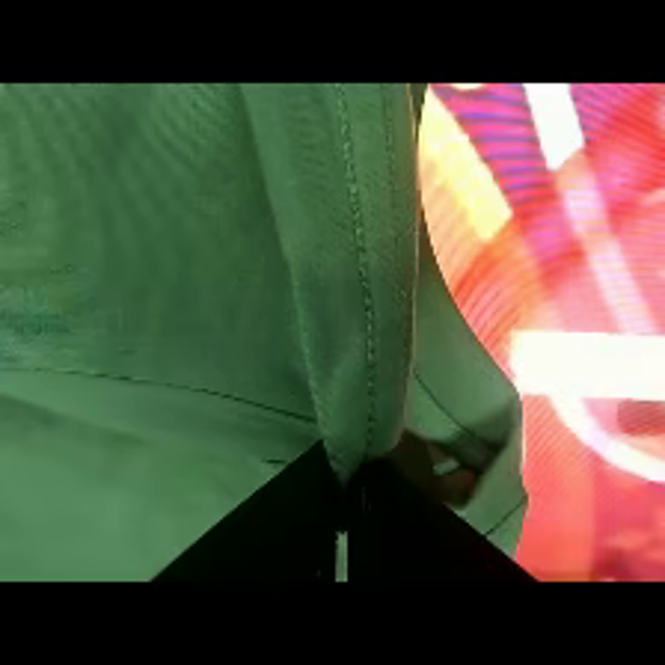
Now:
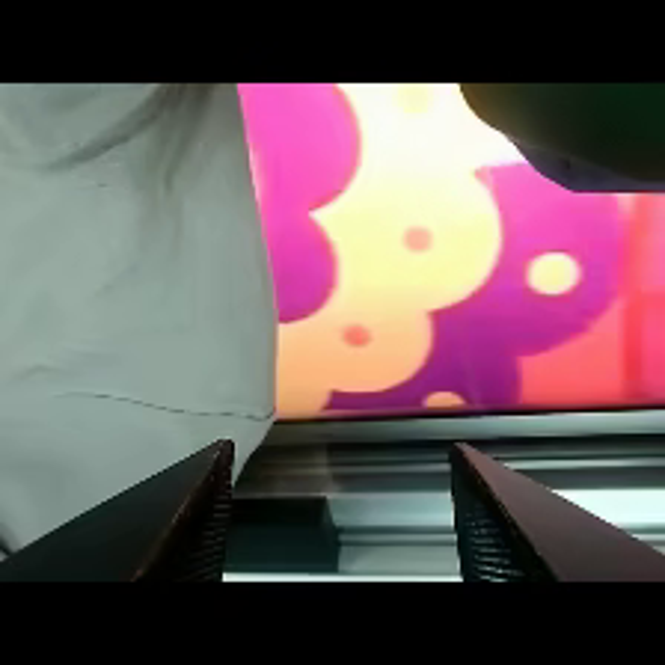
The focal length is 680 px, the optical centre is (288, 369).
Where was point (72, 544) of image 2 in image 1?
on the gripper
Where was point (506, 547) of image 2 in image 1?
on the gripper
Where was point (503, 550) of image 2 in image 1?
on the gripper
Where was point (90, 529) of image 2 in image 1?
on the gripper
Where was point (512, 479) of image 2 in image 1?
on the gripper
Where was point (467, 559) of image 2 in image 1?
on the gripper
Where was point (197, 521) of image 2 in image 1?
on the gripper
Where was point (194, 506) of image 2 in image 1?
on the gripper
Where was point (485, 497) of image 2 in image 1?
on the gripper
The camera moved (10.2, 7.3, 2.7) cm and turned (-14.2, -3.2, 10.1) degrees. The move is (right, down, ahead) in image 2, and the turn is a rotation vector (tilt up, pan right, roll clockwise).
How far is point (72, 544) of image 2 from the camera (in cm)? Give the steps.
Match in image 1: it moves with the camera, so can't triangulate
Depth by eye ~ 10.7 cm
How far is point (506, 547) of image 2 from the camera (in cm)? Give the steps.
Match in image 1: it moves with the camera, so can't triangulate
Depth by eye ~ 13.0 cm
